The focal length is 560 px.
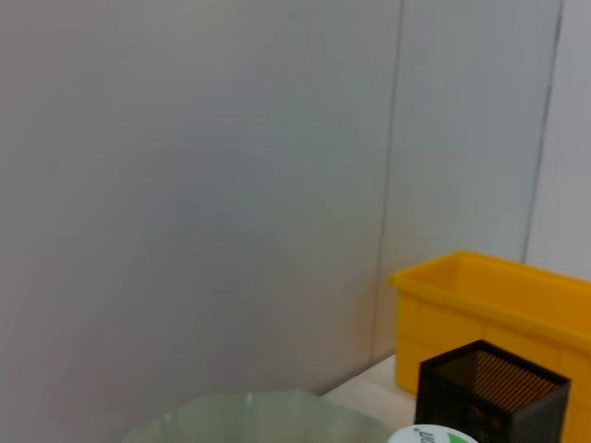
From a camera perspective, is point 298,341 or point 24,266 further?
point 298,341

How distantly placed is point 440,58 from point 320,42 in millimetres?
194

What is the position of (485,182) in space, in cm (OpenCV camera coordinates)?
(25.4, -5.4, 73.5)

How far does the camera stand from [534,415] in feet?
1.16

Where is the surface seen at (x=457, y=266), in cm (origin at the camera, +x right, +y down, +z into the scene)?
(18.4, 4.6, 61.9)

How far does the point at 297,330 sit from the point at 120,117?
257 mm

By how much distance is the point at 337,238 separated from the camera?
0.52 m

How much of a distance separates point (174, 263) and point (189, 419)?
0.395 ft

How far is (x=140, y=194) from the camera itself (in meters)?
0.36

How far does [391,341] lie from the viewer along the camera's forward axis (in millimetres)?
635

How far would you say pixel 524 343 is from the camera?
46.0cm

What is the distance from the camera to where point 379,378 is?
582 mm

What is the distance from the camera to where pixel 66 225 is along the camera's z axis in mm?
330

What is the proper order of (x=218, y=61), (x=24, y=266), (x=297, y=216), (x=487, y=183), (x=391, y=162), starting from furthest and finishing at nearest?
(x=487, y=183) > (x=391, y=162) > (x=297, y=216) > (x=218, y=61) > (x=24, y=266)

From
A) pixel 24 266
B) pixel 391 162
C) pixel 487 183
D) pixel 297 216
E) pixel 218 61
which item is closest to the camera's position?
pixel 24 266

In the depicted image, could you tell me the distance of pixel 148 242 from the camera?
0.37 metres

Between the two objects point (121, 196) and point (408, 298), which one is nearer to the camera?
point (121, 196)

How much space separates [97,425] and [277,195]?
0.691 feet

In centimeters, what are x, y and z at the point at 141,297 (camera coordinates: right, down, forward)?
(-9.9, 4.9, 37.9)

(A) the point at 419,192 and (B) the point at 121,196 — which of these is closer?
(B) the point at 121,196

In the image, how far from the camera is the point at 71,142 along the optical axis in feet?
1.05

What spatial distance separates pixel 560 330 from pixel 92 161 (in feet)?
1.17

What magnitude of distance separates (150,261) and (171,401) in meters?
0.11
